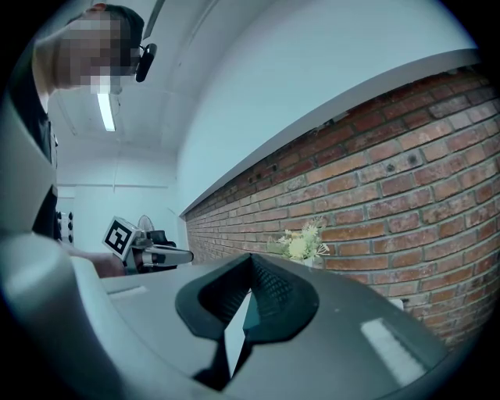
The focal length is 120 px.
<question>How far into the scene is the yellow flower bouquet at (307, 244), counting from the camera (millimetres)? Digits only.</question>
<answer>320</answer>
